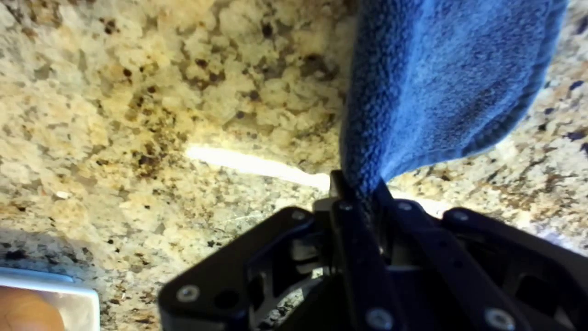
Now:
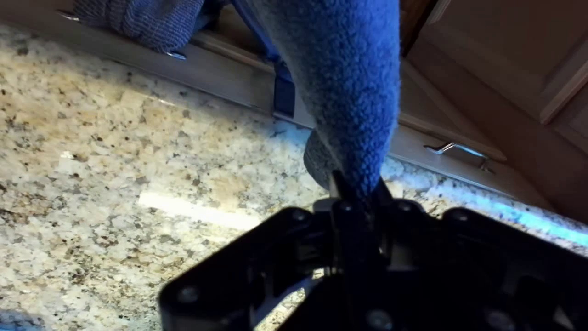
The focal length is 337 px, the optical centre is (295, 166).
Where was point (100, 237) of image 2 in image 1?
[193, 64]
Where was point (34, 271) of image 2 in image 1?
[75, 149]
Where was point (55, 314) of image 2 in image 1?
[109, 241]
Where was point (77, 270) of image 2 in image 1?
[147, 147]
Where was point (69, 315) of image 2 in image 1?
[131, 243]
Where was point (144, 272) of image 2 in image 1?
[260, 151]
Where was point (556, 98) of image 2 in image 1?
out of view
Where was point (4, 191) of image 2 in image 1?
out of view
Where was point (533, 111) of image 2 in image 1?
out of view
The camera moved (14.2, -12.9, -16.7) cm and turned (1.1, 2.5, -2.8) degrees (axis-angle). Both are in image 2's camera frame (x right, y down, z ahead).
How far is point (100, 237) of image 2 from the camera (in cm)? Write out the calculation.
In image 1: (193, 64)
Lens distortion: small
Corrected for the turn = (193, 64) rotated by (-1.1, -2.5, 2.8) degrees = (182, 64)
Shift in y = 64 − 237 = -173 px
Pixels from centre = 64 − 166 = -102 px
Depth = (focal length × move down − pixels from centre × move ahead) ÷ shift = (337 × (-12.9) − (-102) × (-16.7)) ÷ (-173) = (-4347.3 − 1703.4) ÷ (-173) = -6050.7 ÷ (-173) = 35.0 cm
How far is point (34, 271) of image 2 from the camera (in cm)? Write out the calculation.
In image 1: (75, 149)
Lens distortion: small
Corrected for the turn = (75, 149) rotated by (-1.1, -2.5, 2.8) degrees = (55, 144)
Shift in y = 144 − 271 = -127 px
Pixels from centre = 144 − 166 = -22 px
Depth = (focal length × move down − pixels from centre × move ahead) ÷ shift = (337 × (-12.9) − (-22) × (-16.7)) ÷ (-127) = (-4347.3 − 367.4) ÷ (-127) = -4714.7 ÷ (-127) = 37.1 cm
